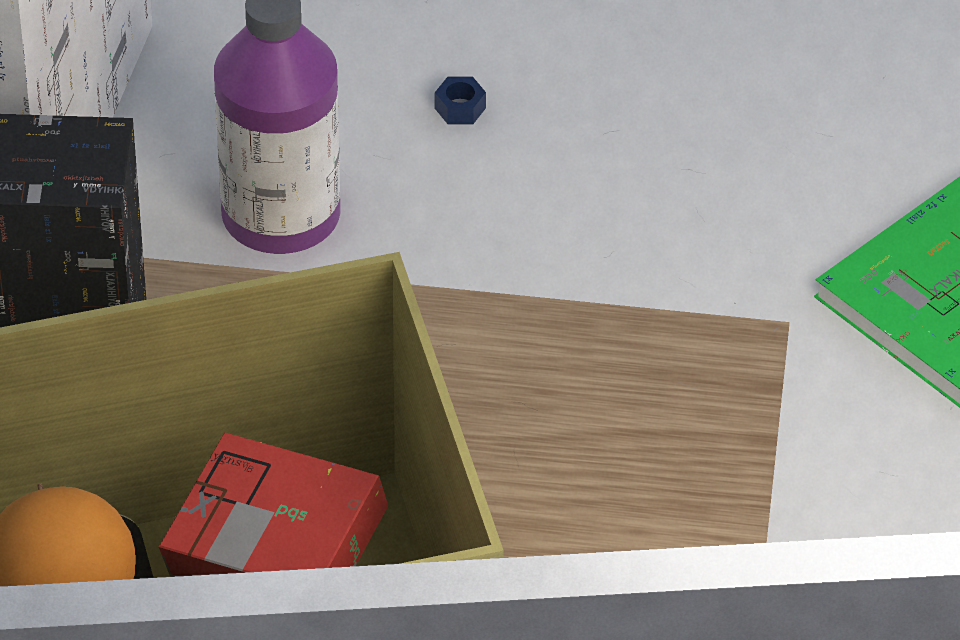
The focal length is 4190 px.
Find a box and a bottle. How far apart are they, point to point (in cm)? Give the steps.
Box: pixel (272, 513), depth: about 208.3 cm
Bottle: pixel (277, 131), depth: about 227.7 cm
Offset across the image: about 19.9 cm
Depth offset = 227.7 - 208.3 = 19.4 cm
Straight-line distance = sqrt(offset across the image^2 + depth offset^2) = sqrt(19.9^2 + 19.4^2) = 27.8 cm
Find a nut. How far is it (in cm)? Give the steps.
Pixel: (460, 91)
Edges: (435, 100), (485, 100)
Size in the image = 485 - 435 = 50 px
True size: about 2.9 cm
Distance = focal length * true size / size in the image = 4190 * 2.9 / 50 = 243.0 cm
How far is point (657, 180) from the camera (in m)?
2.391
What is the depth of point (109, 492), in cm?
218.8
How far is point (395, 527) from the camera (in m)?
2.213
